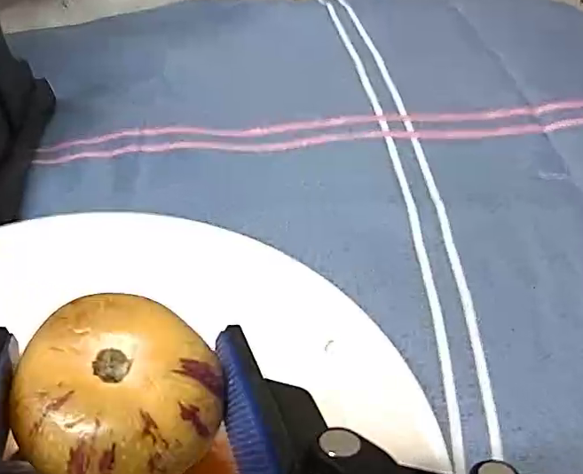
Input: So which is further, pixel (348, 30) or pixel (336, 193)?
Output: Pixel (348, 30).
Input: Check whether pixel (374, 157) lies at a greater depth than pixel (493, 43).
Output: No
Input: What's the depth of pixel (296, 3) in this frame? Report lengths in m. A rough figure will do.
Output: Roughly 0.41 m from the viewpoint.
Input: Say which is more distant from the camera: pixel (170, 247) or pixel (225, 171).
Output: Pixel (225, 171) is the more distant one.
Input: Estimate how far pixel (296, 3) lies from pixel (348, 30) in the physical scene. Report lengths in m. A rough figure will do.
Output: I get 0.07 m.
